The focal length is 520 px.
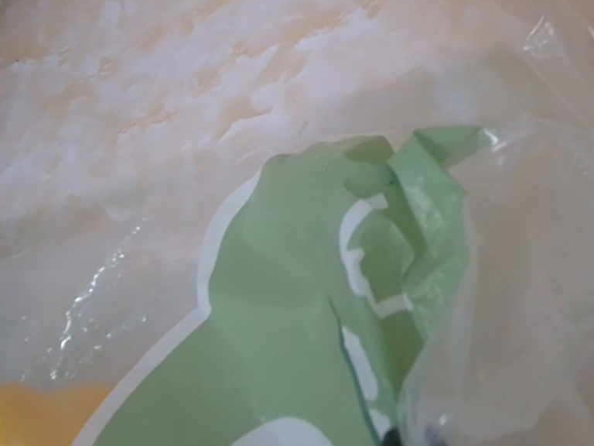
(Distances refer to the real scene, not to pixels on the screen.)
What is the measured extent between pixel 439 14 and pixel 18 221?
209 mm

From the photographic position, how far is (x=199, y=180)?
22.8 cm

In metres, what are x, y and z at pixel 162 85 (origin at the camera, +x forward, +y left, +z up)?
(0.249, 0.057, 0.058)

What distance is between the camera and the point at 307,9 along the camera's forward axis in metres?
0.22

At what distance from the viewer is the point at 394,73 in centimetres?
19.3

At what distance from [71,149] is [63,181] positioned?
0.01 metres

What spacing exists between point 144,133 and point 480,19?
15.2cm

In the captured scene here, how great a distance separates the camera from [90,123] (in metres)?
0.27

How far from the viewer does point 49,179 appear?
27.1cm

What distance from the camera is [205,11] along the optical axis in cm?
24.5

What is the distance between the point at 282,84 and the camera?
0.713ft

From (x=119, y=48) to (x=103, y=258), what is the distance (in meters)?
0.09

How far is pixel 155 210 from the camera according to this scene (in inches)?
9.31

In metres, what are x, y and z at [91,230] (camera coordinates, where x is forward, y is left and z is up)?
(0.252, 0.083, -0.001)

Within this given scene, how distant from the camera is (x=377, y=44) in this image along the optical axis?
199 millimetres

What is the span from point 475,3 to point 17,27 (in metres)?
0.24

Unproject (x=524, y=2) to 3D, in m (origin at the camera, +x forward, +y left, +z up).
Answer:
(0.171, -0.082, 0.075)
